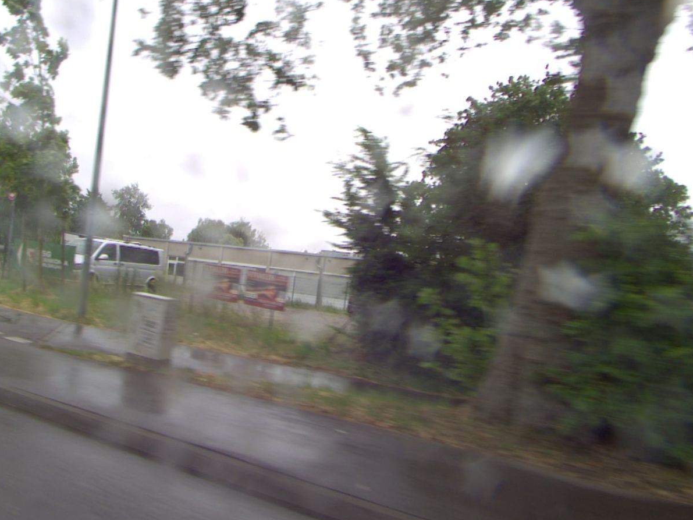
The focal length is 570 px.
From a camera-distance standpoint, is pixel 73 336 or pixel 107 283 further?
pixel 107 283

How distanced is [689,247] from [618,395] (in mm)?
1467

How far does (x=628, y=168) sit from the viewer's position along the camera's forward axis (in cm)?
631

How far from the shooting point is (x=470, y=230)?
34.2 feet

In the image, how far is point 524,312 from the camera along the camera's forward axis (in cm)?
631

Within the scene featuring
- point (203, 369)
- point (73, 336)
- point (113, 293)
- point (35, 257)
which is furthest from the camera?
point (35, 257)

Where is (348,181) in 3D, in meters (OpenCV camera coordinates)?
(0.01, -1.70, 13.09)

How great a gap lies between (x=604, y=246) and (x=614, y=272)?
0.38 m

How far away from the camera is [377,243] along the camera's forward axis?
12290mm

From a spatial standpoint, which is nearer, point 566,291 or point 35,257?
point 566,291

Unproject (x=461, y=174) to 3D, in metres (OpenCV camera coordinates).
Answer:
(2.12, -1.54, 11.31)

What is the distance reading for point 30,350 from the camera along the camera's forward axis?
7874 mm

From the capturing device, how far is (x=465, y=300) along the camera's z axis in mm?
11449

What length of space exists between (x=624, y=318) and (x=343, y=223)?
8040mm

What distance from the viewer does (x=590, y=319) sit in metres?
6.12

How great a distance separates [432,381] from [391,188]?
3851mm

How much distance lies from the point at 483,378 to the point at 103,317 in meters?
8.55

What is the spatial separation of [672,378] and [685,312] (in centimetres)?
59

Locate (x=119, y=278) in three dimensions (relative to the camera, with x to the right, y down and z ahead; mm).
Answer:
(-6499, 503, 15738)

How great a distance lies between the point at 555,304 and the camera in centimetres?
612

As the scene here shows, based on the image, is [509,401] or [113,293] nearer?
[509,401]

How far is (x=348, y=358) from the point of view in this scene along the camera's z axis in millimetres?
12104

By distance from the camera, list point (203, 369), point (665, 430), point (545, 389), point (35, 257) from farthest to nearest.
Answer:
point (35, 257) > point (203, 369) > point (545, 389) > point (665, 430)
